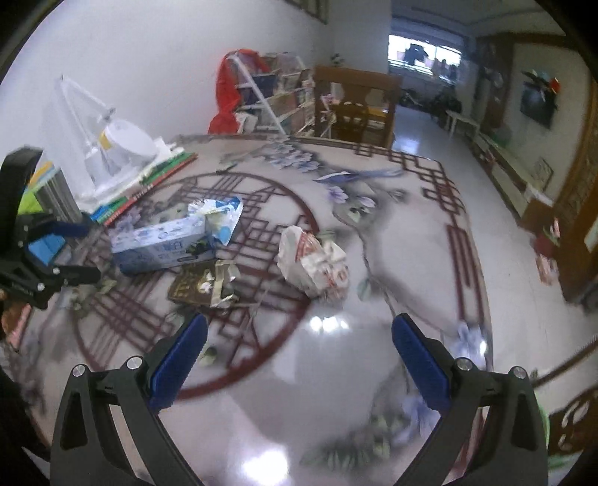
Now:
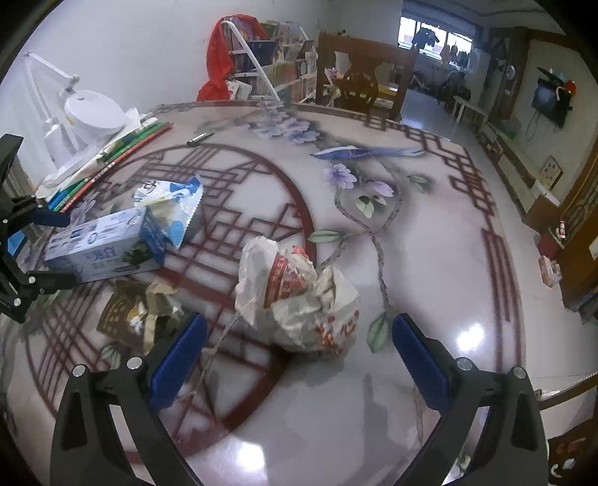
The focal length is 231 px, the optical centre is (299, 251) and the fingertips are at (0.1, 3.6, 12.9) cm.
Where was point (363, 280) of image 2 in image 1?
[353, 259]
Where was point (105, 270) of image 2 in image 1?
[169, 260]
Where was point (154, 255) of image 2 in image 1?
[211, 248]
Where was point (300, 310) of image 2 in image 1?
[315, 260]
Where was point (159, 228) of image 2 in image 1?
[211, 231]
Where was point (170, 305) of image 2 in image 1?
[229, 276]
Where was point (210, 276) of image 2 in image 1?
[251, 261]
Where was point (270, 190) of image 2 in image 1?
[287, 206]
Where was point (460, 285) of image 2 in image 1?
[425, 262]
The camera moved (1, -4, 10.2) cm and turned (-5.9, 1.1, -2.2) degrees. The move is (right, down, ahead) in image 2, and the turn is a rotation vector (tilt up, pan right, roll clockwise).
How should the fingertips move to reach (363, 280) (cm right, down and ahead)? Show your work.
Match in image 1: (353, 259)
Lens distortion: small
Without the rotation = (353, 259) rotated by (5.9, -1.1, 2.2) degrees = (349, 237)
Parallax in y = 237 − 280 = -43 px
Pixels from centre = 237 − 251 = -14 px
Depth = (focal length × move down − pixels from centre × move ahead) ÷ parallax = (231 × (-4) − (-14) × 10.2) ÷ (-43) = (-924 − (-142.8)) ÷ (-43) = -781.2 ÷ (-43) = 18.2 cm
Right of the camera ≈ 5.3 cm
Down from the camera ≈ 2.3 cm
From the fingertips = (right, down, depth) − fingertips = (5.3, 2.3, 18.2) − (0.1, 3.6, 12.9) = (5.2, -1.3, 5.3) cm
Would the fingertips close on that exact spot? no
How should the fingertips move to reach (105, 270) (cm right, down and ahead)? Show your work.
Match in image 1: (169, 260)
Lens distortion: too large to triangulate
Depth ≈ 16.4 cm
Right of the camera ≈ -18.7 cm
Down from the camera ≈ 1.8 cm
From the fingertips = (right, down, depth) − fingertips = (-18.7, 1.8, 16.4) − (0.1, 3.6, 12.9) = (-18.8, -1.8, 3.5) cm
Would the fingertips close on that exact spot? no
